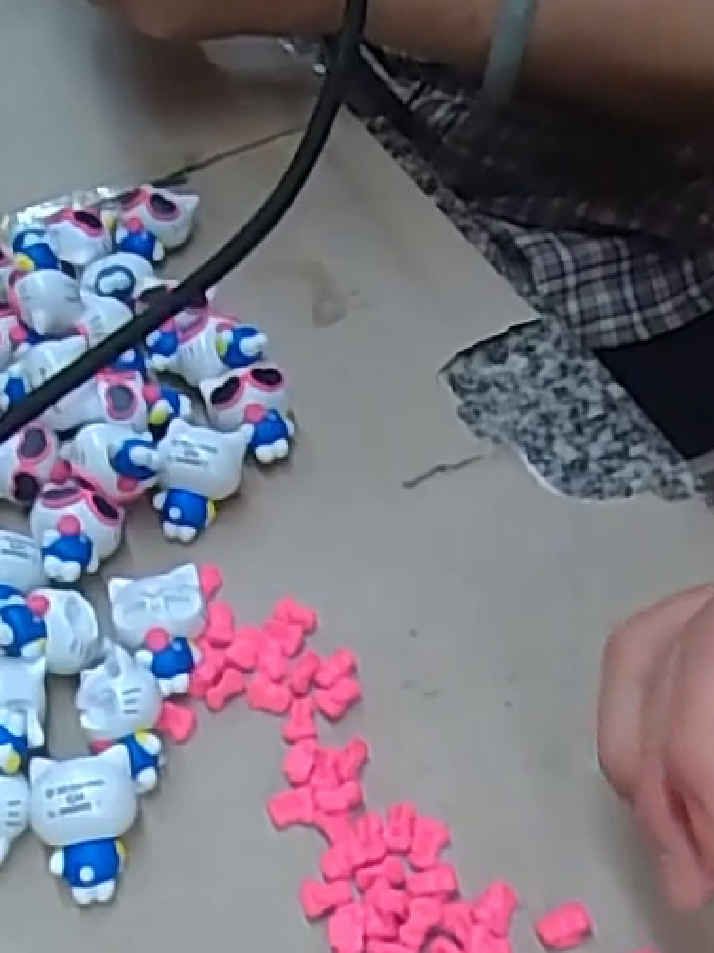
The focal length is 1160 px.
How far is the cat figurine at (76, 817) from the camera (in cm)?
28.5
